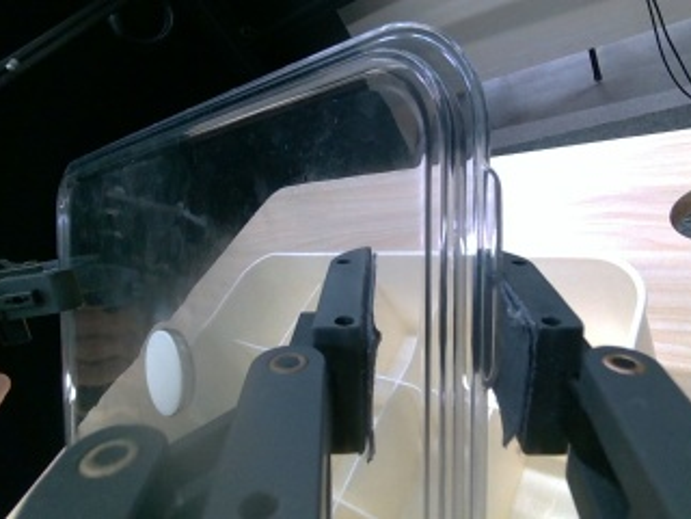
the spot at pixel x=590, y=297 z distance from camera:
20.4 cm
distance from camera to the spot at pixel x=124, y=435:
6.0 cm
depth of the spot at pixel x=458, y=364:
9.3 cm
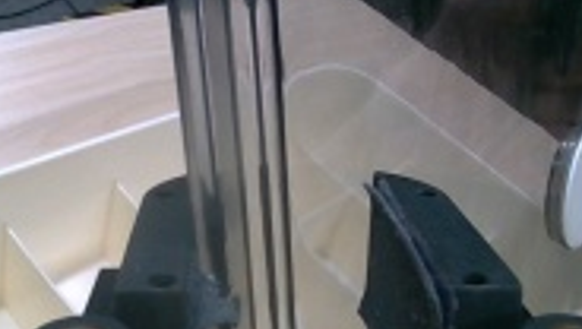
the spot at pixel x=156, y=257 z distance from camera:
8.1 cm
distance from camera to the spot at pixel x=134, y=93:
45.3 cm
depth of the spot at pixel x=166, y=68:
48.8 cm
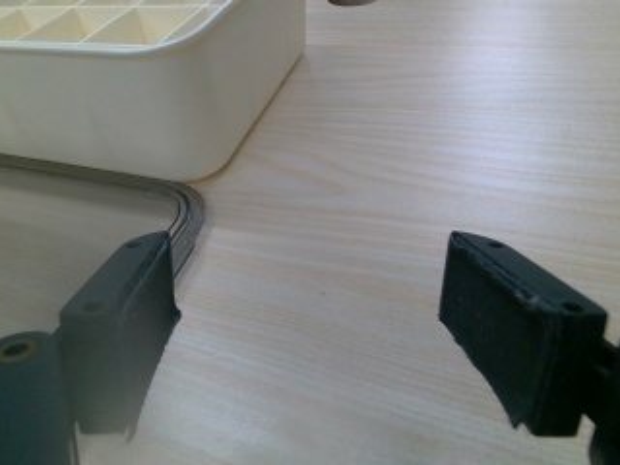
the spot at pixel x=268, y=272 z distance from camera:
17.9 cm
distance from camera to the spot at pixel x=448, y=186:
21.0 cm
depth of the spot at pixel x=154, y=194:
21.8 cm
